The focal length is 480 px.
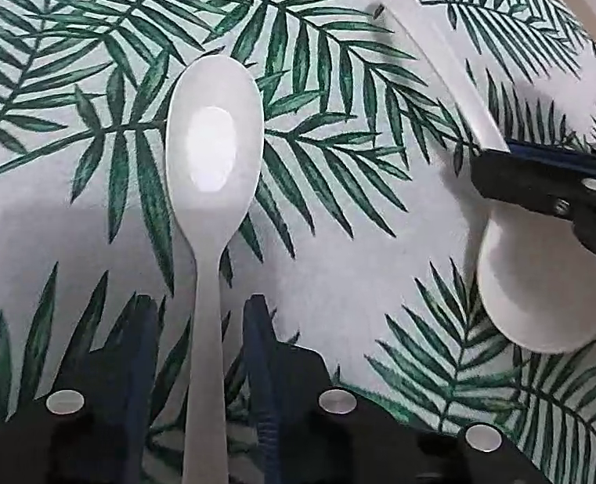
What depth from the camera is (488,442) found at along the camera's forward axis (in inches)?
2.97

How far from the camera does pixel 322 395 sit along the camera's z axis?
88mm

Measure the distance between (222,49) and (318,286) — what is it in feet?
0.330

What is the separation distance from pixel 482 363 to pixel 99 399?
143mm

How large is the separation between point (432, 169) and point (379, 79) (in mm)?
46

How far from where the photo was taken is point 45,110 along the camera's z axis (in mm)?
147

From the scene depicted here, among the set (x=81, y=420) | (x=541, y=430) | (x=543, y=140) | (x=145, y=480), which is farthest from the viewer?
(x=543, y=140)

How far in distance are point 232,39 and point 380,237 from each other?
0.325ft

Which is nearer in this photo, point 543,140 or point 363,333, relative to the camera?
point 363,333

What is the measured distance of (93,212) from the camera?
0.142 m

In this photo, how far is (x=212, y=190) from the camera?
0.501 ft

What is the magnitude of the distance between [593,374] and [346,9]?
0.210 metres

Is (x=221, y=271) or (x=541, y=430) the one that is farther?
(x=541, y=430)

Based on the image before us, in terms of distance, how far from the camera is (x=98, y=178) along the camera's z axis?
0.146m

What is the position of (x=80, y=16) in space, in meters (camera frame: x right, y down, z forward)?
(-0.086, -0.092, 0.165)

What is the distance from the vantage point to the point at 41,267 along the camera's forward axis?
131mm

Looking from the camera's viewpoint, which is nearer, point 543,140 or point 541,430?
point 541,430

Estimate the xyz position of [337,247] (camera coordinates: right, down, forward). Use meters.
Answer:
(0.014, 0.002, 0.167)

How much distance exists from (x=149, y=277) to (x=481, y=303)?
12.5 centimetres

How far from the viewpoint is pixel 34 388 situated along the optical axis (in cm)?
11.9

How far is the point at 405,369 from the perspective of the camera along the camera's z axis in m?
0.160

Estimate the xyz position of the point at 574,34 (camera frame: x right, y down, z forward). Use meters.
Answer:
(0.214, -0.142, 0.293)

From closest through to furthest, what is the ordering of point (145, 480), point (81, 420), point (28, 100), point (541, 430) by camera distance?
point (81, 420) < point (145, 480) < point (28, 100) < point (541, 430)
